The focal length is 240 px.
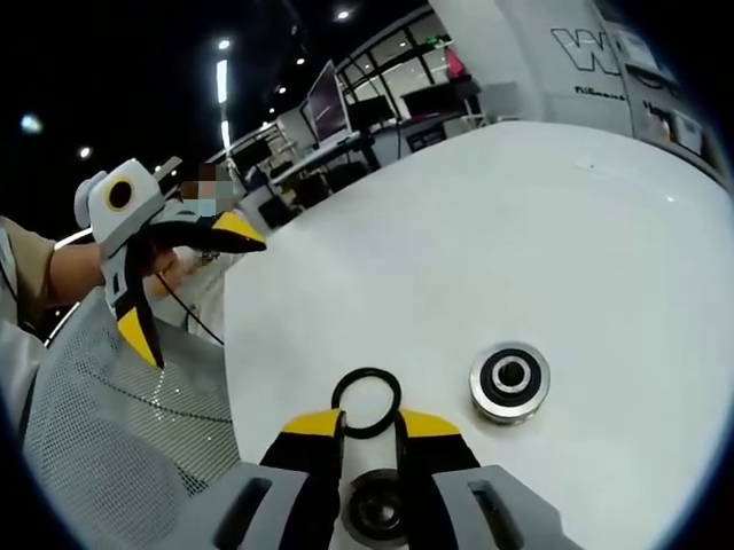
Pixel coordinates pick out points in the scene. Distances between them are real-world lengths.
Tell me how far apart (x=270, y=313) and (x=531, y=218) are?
0.30 m

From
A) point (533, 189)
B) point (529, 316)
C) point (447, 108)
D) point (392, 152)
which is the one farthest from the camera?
point (447, 108)

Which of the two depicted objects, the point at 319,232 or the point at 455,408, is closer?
the point at 455,408

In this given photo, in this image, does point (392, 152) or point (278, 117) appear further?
point (278, 117)

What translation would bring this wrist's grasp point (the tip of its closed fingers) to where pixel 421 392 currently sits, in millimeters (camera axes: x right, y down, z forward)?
(26, -3, 5)

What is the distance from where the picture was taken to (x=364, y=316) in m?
0.19

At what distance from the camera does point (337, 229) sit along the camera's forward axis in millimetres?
345

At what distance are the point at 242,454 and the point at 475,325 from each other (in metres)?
0.19

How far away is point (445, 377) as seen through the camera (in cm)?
13.1

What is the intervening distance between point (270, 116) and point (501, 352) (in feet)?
14.02

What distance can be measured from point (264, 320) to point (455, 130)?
2.01 m

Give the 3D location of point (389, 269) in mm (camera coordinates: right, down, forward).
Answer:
(18, -20, 227)

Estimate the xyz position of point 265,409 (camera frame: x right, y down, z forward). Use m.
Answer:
(-0.080, 0.091, 0.159)

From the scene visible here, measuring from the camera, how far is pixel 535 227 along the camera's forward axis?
189 millimetres

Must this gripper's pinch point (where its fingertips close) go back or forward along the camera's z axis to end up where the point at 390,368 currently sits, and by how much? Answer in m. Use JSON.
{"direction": "forward", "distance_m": 0.025}

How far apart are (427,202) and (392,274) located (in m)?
0.15

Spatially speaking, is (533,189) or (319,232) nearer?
(533,189)

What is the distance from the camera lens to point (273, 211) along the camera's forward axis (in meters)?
2.63

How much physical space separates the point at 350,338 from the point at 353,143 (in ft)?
1.73

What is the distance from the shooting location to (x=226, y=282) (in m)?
0.40

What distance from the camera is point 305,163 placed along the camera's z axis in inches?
19.95

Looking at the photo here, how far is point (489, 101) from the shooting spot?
138.3cm

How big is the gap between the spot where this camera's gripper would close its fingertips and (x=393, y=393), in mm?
13

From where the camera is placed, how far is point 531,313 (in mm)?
134

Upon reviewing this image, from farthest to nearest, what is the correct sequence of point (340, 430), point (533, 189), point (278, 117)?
point (278, 117), point (533, 189), point (340, 430)

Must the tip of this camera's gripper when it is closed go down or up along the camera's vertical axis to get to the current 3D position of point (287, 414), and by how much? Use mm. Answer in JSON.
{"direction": "down", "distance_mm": 26}

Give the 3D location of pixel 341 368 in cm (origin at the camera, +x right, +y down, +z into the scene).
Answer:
(-2.0, 5.4, 16.5)
